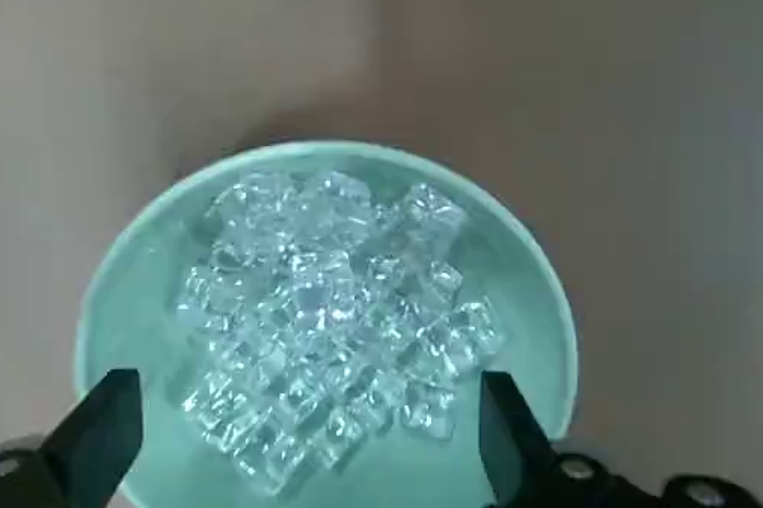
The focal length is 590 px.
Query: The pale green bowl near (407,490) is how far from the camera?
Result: ~19.0cm.
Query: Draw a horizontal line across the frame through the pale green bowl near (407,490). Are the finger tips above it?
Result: Yes.
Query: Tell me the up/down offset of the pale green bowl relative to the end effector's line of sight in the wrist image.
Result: Down: 5.1cm.
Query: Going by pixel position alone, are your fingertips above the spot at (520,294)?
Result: No.
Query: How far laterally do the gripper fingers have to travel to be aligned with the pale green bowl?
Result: Right: 2.8cm.
